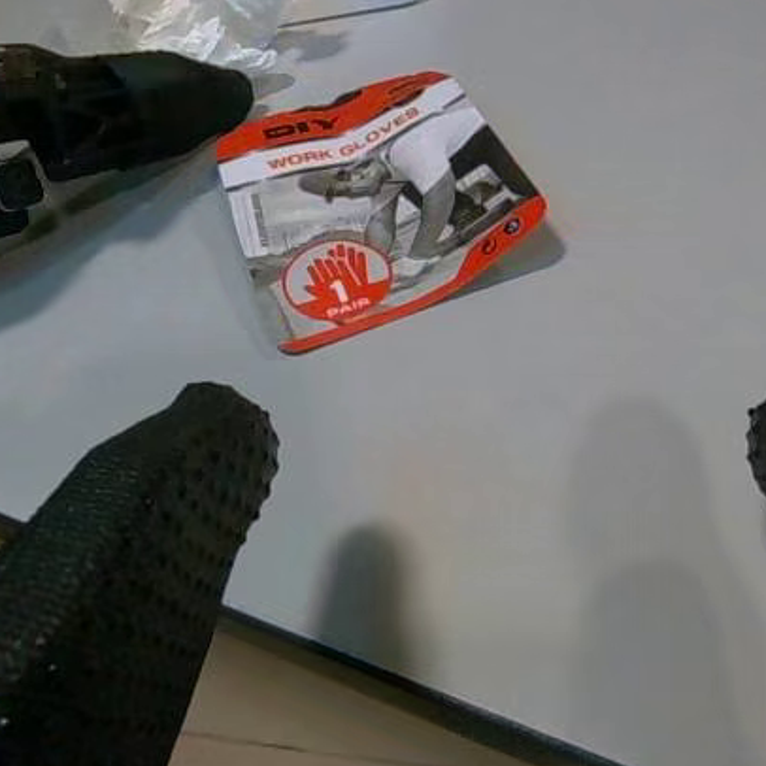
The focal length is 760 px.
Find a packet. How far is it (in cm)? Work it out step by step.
Location: (376, 199)
Edge pixels: (241, 251), (509, 153)
Apparent size = sqrt((509 - 241)^2 + (251 - 153)^2) = 285 px
Physical size ≈ 7.1 cm
Distance = focal length * physical size / apparent size = 760 * 7.1 / 285 = 18.9 cm
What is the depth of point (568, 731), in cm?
11.2
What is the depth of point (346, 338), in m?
0.174
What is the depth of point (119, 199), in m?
0.226
